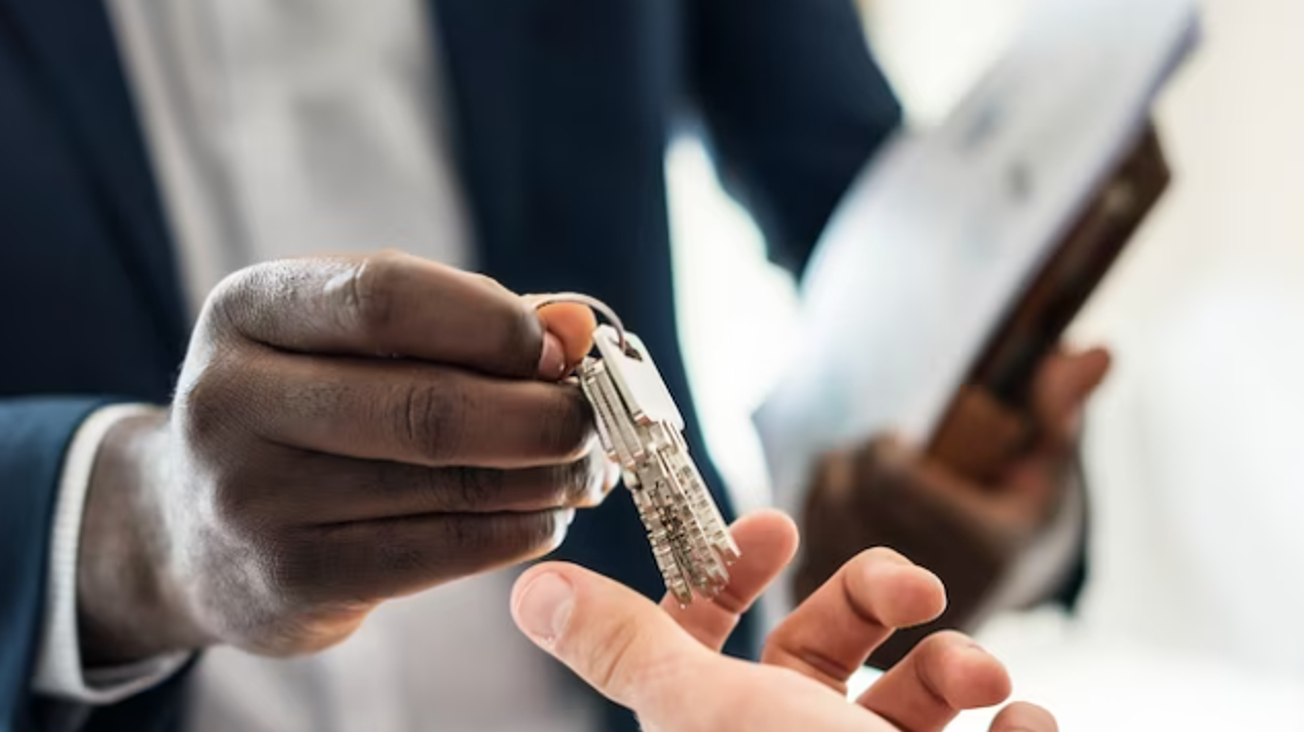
The depth of the bunch of keys located at <655, 459> is 16.1 inches.
The Euclidean distance from the white shirt cuff located at <64, 589> to the bunch of keys located at <655, 459> measures 7.2 inches.
The actual distance between point <107, 484> and point <21, 726> is close to 2.9 inches.
